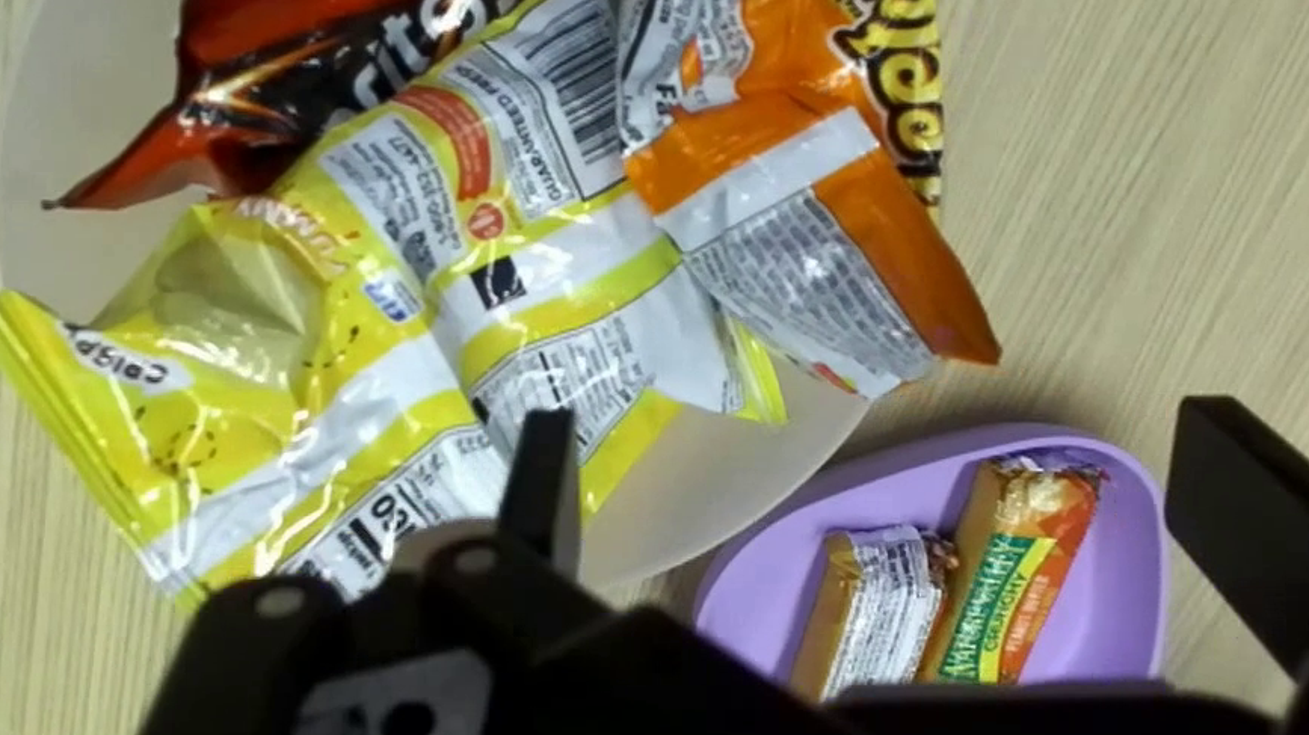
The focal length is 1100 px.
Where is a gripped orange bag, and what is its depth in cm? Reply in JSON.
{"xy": [782, 113], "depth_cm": 20.2}
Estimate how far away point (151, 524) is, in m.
0.20
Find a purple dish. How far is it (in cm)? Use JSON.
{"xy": [896, 488], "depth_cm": 40.3}
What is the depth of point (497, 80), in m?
0.22
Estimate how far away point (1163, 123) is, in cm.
36.1
